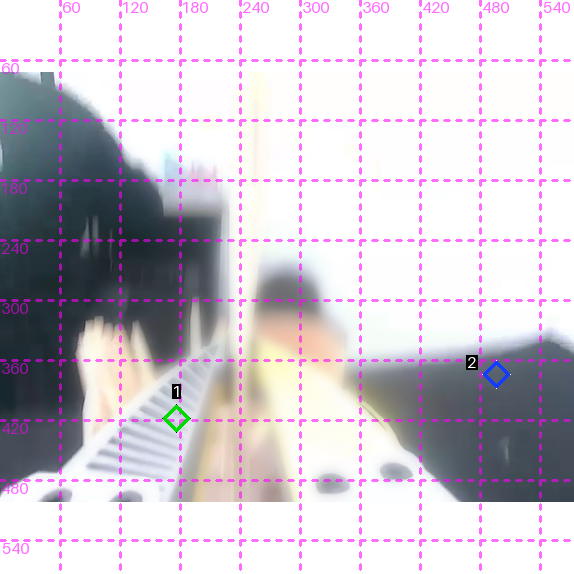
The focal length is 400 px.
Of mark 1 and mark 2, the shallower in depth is mark 1.
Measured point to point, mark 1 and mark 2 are 23.7 inches apart.
